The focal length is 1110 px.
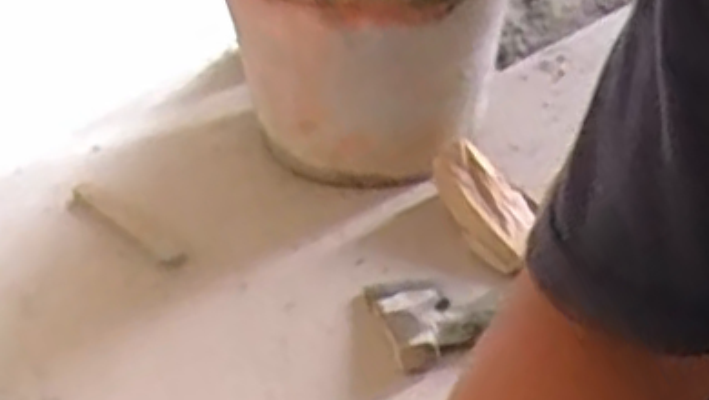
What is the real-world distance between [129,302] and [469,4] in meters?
0.312

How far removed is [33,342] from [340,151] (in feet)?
0.852

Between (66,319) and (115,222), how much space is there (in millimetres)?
119

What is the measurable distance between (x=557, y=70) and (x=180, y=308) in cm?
46.4

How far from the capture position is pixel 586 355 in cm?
31.8

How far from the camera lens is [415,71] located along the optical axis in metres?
0.784

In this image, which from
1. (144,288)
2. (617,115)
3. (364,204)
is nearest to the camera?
(617,115)

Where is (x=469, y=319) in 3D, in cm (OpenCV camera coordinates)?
(7.5, 7.7, 72.2)

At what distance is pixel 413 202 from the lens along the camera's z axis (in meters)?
0.874

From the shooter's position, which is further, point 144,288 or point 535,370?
point 144,288

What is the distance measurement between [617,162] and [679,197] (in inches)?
0.94

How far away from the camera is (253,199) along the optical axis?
88.4cm

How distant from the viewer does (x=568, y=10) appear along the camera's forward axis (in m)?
1.255

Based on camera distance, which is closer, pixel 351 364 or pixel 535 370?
pixel 535 370

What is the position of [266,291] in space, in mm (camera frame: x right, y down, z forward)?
(-61, 63, 777)

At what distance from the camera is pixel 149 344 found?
28.81 inches

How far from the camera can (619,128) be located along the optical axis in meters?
0.300

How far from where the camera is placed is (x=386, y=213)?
0.857m

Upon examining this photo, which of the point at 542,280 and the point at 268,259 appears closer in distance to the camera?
the point at 542,280

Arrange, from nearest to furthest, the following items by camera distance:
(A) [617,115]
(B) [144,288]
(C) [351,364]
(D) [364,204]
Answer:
(A) [617,115], (C) [351,364], (B) [144,288], (D) [364,204]

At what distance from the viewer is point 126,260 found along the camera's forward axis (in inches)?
31.88

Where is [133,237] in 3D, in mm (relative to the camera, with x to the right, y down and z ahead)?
(-164, 27, 835)

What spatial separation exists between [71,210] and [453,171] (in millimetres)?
297
